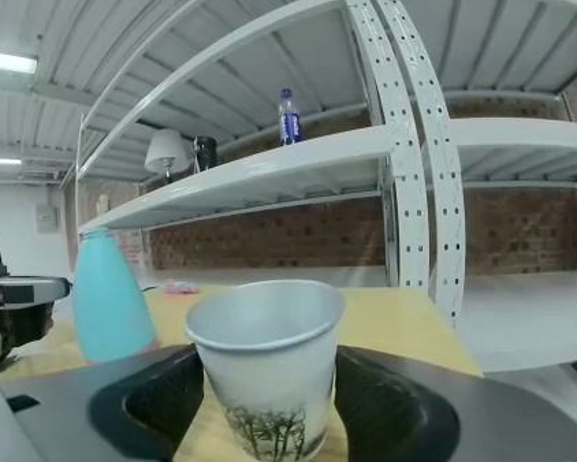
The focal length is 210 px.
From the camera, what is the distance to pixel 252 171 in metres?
0.45

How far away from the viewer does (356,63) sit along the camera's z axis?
0.62 metres

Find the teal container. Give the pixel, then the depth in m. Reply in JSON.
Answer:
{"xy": [108, 297], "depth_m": 0.143}

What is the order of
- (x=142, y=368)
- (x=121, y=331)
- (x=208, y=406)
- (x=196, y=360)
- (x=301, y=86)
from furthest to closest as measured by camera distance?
(x=301, y=86)
(x=121, y=331)
(x=208, y=406)
(x=196, y=360)
(x=142, y=368)

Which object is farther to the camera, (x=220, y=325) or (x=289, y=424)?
(x=220, y=325)

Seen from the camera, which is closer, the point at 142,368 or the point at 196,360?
the point at 142,368

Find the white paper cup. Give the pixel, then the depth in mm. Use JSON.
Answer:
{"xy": [267, 365], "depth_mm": 60}

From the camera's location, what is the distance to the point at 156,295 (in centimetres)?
40.2

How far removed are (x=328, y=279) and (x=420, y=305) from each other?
1.852 feet

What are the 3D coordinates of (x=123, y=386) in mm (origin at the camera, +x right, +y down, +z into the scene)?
(-48, 45, 40)

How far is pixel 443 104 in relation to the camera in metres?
0.29

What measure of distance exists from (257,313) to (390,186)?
83.8 cm

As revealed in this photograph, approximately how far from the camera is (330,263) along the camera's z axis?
1.04m

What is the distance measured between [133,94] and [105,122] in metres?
0.42

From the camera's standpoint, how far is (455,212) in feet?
0.98

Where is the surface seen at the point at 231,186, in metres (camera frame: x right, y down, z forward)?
(-0.141, -0.113, 0.503)

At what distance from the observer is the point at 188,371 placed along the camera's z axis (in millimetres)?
70

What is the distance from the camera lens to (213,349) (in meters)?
0.06

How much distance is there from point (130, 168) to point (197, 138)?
103.5 centimetres
